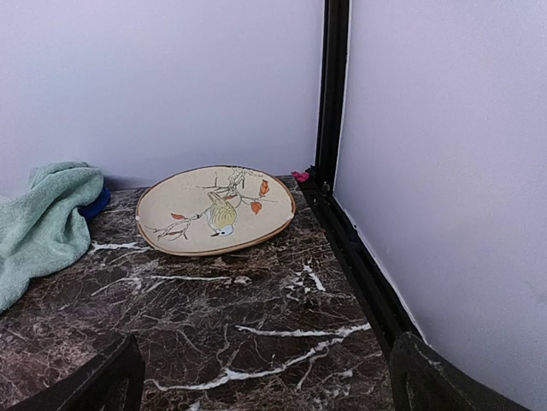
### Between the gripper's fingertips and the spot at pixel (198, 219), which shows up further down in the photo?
the gripper's fingertips

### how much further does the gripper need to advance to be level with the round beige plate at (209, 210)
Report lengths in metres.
0.269

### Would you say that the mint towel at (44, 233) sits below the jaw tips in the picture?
no

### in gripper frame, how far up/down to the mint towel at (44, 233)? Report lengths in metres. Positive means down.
0.073

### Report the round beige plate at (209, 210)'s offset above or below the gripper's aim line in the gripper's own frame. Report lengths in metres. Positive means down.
0.077

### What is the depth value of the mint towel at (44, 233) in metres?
0.299

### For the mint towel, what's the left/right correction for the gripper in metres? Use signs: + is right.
-0.282

